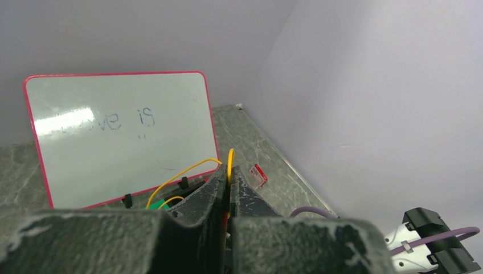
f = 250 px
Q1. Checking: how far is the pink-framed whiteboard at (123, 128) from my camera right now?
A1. 0.593 m.

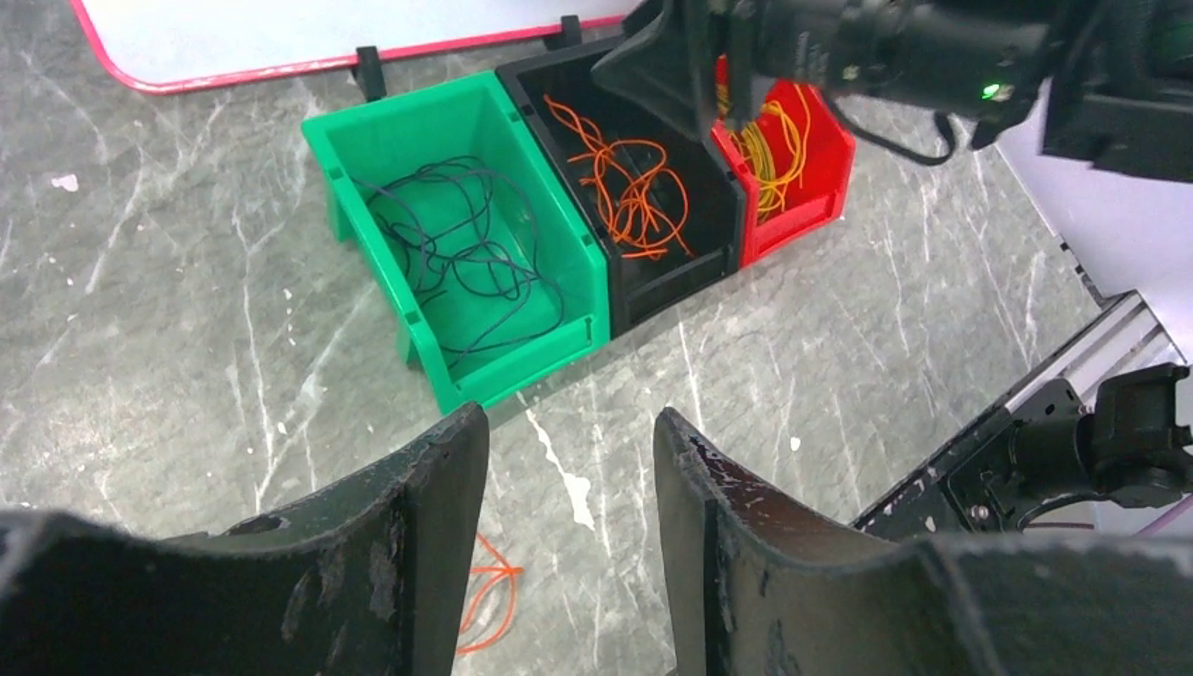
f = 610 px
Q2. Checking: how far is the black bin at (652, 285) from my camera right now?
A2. 0.405 m.

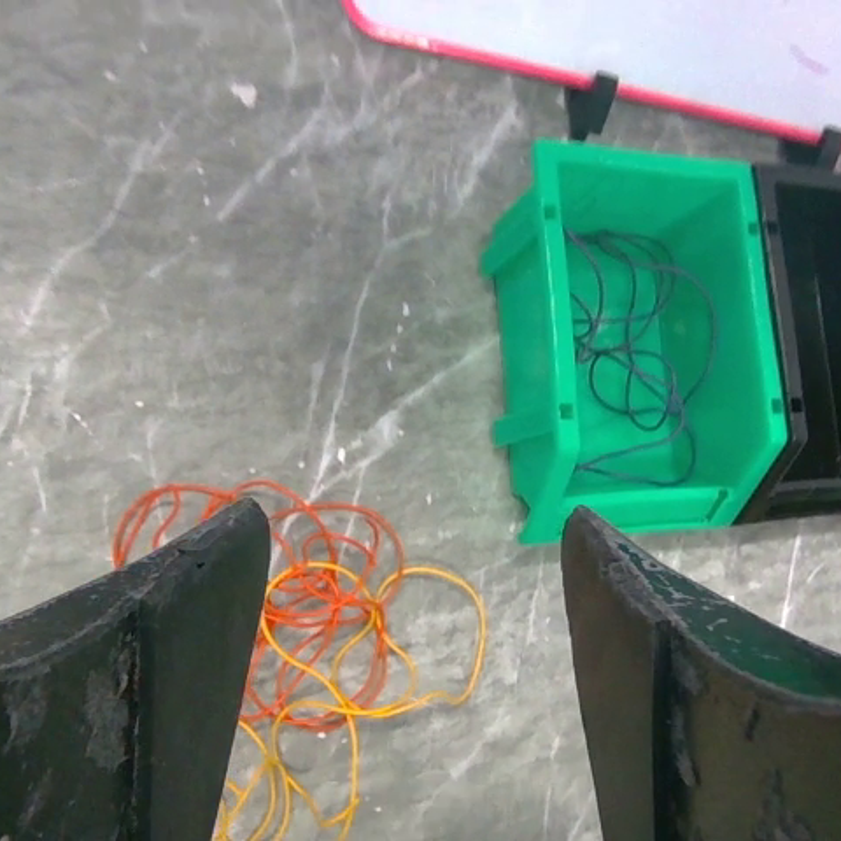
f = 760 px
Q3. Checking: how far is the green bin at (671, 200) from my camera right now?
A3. 0.389 m.

